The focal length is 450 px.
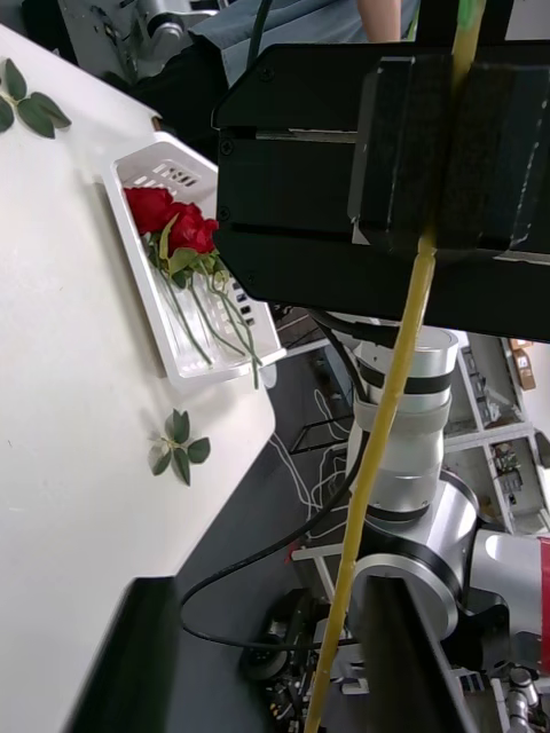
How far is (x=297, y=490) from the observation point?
304.1cm

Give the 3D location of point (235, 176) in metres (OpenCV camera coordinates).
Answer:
(-0.011, -0.055, 0.130)

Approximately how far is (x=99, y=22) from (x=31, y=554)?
2.40m

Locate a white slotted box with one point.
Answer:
(172, 331)

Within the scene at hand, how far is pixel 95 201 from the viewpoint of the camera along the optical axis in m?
0.64

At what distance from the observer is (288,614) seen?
2.14 m

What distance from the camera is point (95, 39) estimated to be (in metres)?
1.91

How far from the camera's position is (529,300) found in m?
0.12

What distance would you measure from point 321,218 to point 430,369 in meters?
0.20

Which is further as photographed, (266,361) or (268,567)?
(268,567)

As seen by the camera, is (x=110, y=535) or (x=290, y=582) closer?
(x=110, y=535)

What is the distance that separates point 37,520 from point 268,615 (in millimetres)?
2127

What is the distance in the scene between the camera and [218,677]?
1.75 metres

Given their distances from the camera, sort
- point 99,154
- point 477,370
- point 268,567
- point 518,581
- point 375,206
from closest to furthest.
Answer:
point 375,206, point 518,581, point 99,154, point 268,567, point 477,370

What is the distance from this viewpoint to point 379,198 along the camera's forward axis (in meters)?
0.09

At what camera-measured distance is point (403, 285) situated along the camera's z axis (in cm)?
12.4

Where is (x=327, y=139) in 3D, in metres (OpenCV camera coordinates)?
(0.015, -0.061, 0.120)

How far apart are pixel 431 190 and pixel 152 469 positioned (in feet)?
1.84
